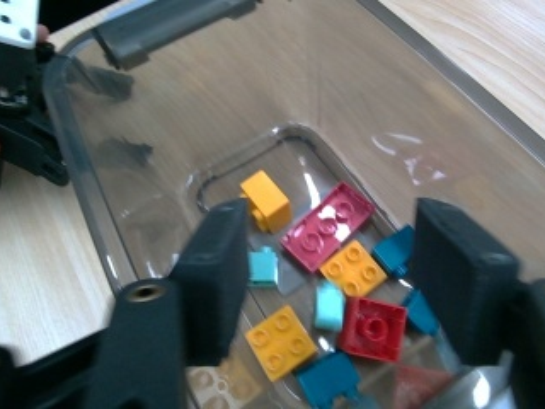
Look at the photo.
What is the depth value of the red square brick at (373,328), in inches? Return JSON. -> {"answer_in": 8.3}
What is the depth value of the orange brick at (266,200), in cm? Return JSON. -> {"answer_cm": 24.5}
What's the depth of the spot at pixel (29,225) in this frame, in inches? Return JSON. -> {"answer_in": 12.2}
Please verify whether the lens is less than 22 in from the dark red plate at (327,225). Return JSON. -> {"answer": true}
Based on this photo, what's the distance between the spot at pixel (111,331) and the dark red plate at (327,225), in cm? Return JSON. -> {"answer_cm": 20.1}
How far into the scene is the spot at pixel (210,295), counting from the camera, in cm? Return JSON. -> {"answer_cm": 7.4}
